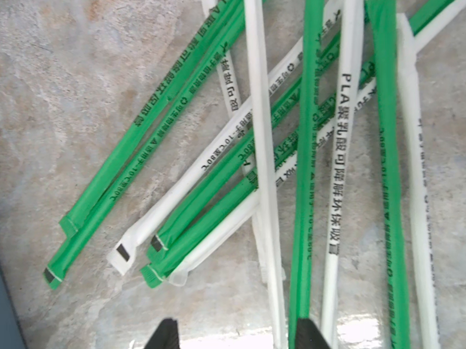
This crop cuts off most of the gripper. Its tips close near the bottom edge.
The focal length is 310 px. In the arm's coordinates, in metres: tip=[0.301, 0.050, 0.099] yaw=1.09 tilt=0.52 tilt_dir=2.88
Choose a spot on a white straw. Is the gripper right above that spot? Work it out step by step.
White straw: at (272, 247)
Spot straight below the gripper: (263, 263)
Error right in the image ≈ 0.005 m
Error up in the image ≈ 0.009 m
Image right, in the arm's axes = (cos(yaw), sin(yaw)) = (cos(1.09), sin(1.09)) = (0.462, 0.887)
Image up, in the arm's axes = (-sin(yaw), cos(yaw)) = (-0.887, 0.462)
Move = error right × image right + error up × image up = 0.005 × (0.462, 0.887) + 0.009 × (-0.887, 0.462) = (-0.006, 0.009) m
New position = tip + move = (0.301, 0.050) + (-0.006, 0.009) = (0.295, 0.059) m
Length of the move = √((-0.006)² + 0.009²) = 0.011 m
Lined up (within 0.02 m)? 0.011 < 0.02, so yes
